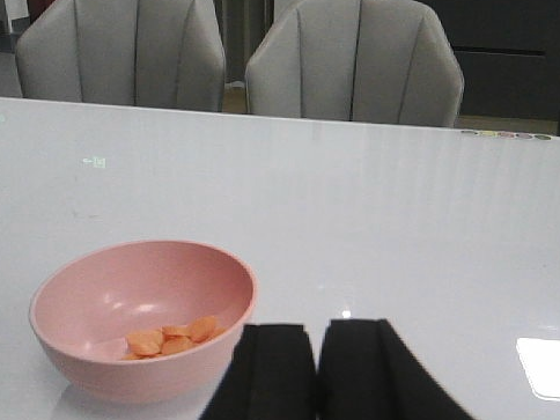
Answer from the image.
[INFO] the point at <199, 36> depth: 1.31 metres
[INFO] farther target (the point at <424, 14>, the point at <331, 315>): The point at <424, 14>
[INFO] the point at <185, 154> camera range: 0.76 metres
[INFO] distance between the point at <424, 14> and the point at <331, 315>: 1.03 metres
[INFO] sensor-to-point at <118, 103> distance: 1.43 metres
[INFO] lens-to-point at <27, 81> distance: 1.33 metres
